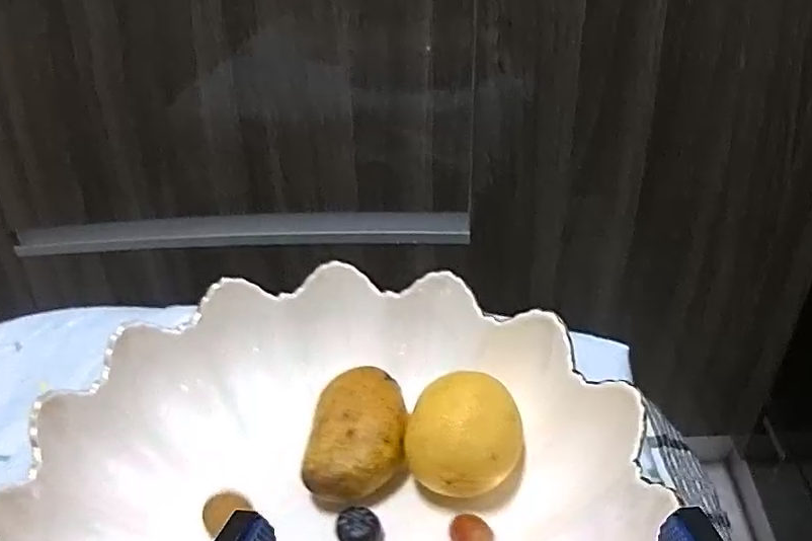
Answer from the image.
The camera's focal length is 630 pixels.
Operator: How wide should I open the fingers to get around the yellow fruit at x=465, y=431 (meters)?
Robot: 0.052
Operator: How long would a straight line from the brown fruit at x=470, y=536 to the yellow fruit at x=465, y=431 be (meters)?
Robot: 0.046
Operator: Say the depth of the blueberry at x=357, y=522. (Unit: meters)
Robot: 0.267
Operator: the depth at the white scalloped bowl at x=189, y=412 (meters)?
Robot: 0.308
